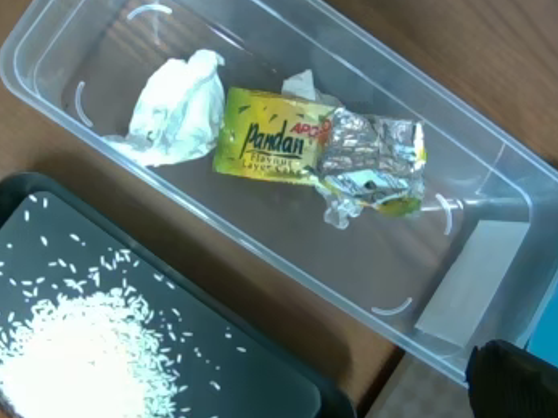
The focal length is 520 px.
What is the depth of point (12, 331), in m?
0.336
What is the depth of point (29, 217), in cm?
34.3
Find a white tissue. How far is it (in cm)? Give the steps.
Position in the image: (177, 111)
Endpoints: (145, 85), (216, 139)
Span in pixels = √((216 − 145)² + (139 − 85)²) = 89 px
Actual span ≈ 5.6 cm
Distance = focal length × actual span / span in pixels = 520 × 5.6 / 89 = 32.7 cm
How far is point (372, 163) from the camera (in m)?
0.306
